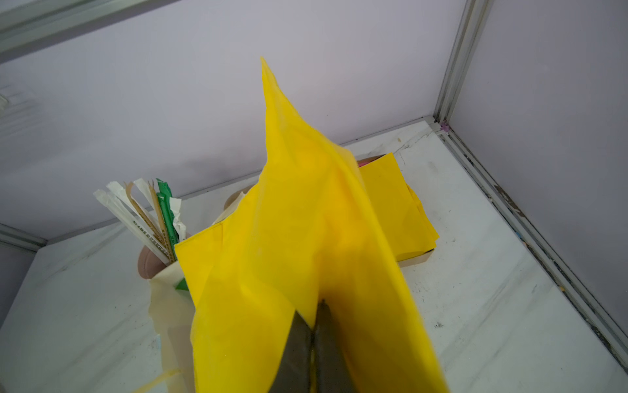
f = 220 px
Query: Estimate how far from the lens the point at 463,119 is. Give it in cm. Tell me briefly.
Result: Somewhere near 54.5 cm.
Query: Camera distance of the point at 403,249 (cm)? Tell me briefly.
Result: Approximately 37.4 cm.
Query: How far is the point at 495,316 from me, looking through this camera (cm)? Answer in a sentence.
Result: It's about 34.4 cm away.
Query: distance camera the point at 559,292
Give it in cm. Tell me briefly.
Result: Approximately 34.4 cm.
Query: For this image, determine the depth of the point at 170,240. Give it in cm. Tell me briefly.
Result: Roughly 39.1 cm from the viewpoint.
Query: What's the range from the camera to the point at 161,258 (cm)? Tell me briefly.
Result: About 41.7 cm.
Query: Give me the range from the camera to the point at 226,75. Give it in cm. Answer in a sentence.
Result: That's 41.4 cm.
